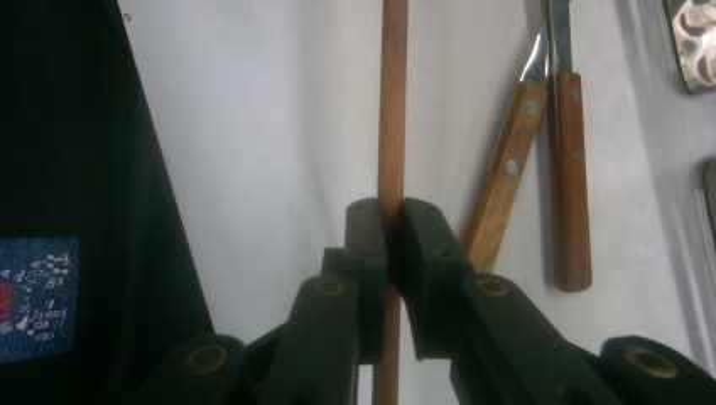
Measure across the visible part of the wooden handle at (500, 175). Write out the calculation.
Actual size ≈ 1.4 cm
Edge pixels: (489, 172), (519, 182)
Size in pixels = √((519 − 489)² + (182 − 172)²) = 32 px
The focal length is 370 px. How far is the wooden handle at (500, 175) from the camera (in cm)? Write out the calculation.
Distance from the camera = focal length × actual size ÷ size in pixels = 370 × 1.4 ÷ 32 = 16.2 cm
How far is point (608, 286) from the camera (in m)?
0.178
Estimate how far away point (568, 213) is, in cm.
16.1
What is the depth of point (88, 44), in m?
0.154
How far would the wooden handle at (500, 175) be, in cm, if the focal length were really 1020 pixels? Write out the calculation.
Distance from the camera = focal length × actual size ÷ size in pixels = 1020 × 1.4 ÷ 32 = 44.6 cm
